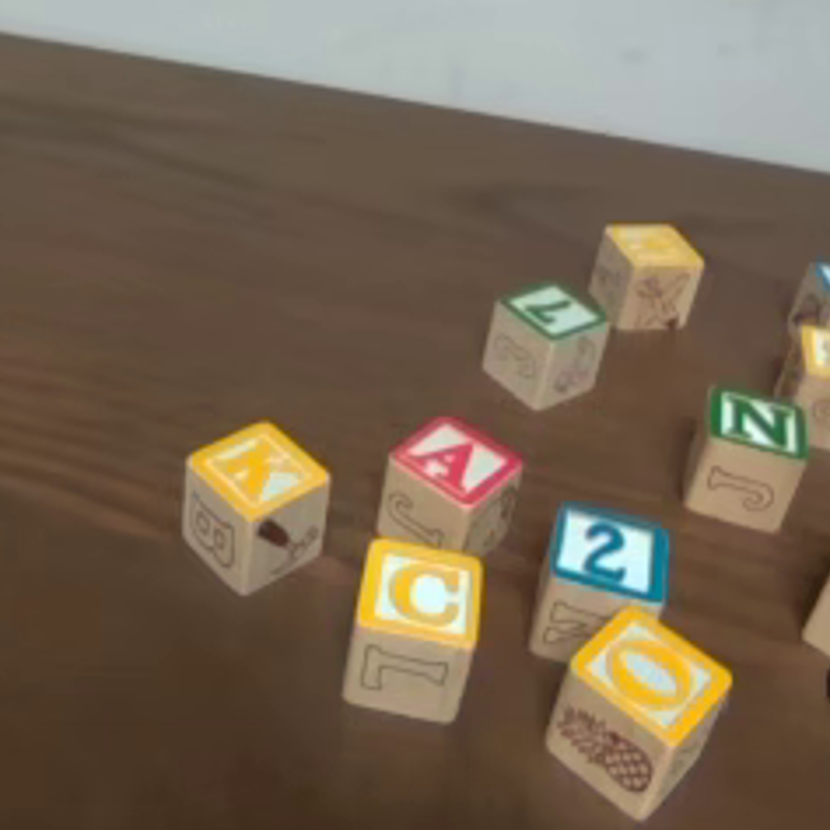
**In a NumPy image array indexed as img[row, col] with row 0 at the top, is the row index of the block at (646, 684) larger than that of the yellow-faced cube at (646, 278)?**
yes

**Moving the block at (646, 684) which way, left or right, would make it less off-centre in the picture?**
left

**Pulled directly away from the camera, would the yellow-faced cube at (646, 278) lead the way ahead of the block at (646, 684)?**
yes

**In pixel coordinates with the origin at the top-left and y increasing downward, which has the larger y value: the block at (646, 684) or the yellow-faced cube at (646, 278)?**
the block

